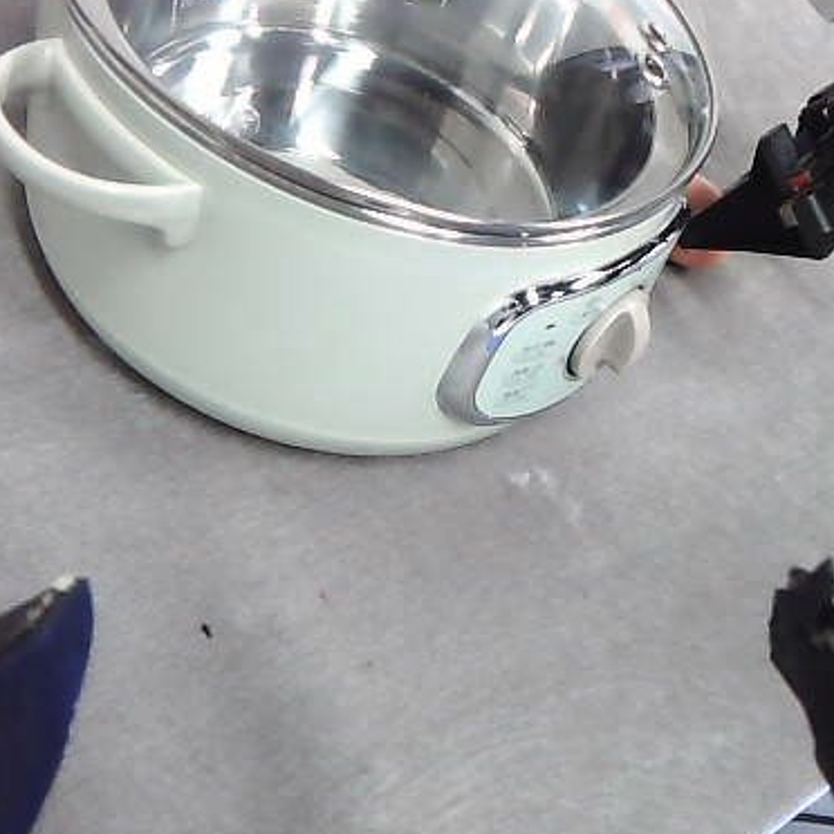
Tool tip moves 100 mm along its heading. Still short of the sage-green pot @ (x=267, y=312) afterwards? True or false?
true
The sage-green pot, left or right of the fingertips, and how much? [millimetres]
53 to the left
